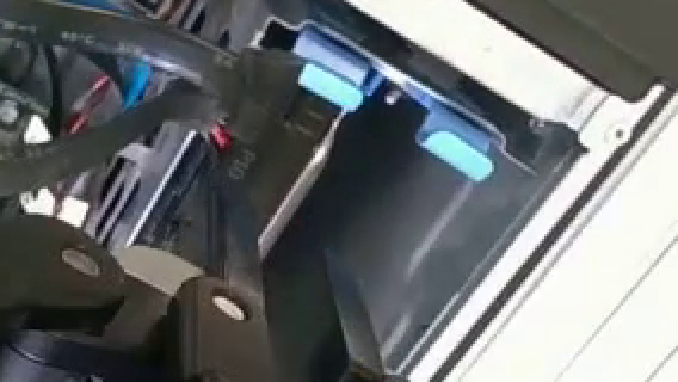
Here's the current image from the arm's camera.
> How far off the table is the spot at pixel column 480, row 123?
150mm
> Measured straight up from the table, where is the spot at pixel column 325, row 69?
155mm
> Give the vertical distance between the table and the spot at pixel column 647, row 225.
0mm
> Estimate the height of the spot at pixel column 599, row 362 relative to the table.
0mm
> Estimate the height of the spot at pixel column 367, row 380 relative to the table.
232mm
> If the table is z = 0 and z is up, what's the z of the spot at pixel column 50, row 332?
248mm
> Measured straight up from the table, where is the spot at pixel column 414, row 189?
102mm
